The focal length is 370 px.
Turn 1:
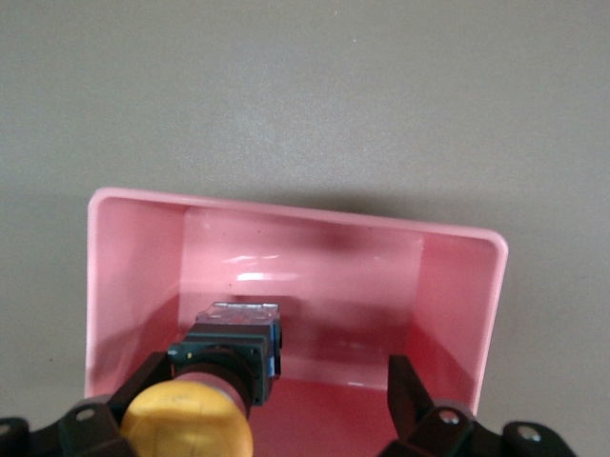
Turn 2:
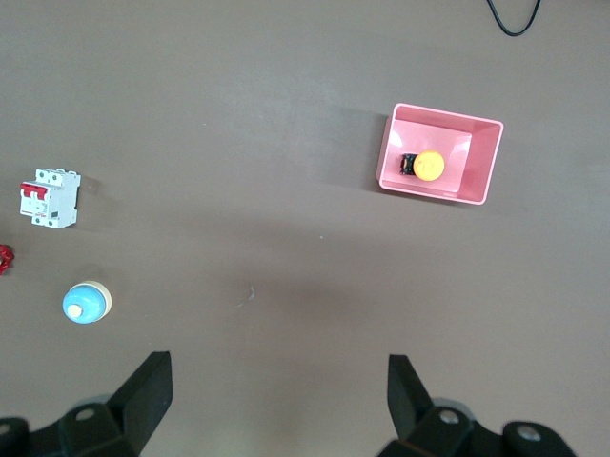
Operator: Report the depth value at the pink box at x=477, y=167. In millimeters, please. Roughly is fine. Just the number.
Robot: 515
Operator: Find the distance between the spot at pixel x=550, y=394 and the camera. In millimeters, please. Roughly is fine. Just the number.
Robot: 621
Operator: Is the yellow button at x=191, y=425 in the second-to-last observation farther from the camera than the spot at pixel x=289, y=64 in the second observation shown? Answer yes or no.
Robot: No.
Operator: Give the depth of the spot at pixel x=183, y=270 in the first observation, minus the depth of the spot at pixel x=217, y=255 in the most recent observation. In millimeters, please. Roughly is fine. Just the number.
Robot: -366
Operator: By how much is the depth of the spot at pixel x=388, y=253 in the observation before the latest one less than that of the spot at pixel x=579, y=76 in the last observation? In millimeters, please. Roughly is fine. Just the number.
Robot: 333
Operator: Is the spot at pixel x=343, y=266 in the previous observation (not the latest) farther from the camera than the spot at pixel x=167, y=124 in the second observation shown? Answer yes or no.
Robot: No.
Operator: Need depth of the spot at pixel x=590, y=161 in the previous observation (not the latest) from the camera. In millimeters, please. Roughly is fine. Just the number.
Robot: 189
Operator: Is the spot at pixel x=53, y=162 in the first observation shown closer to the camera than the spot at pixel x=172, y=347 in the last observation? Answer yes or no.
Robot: Yes.
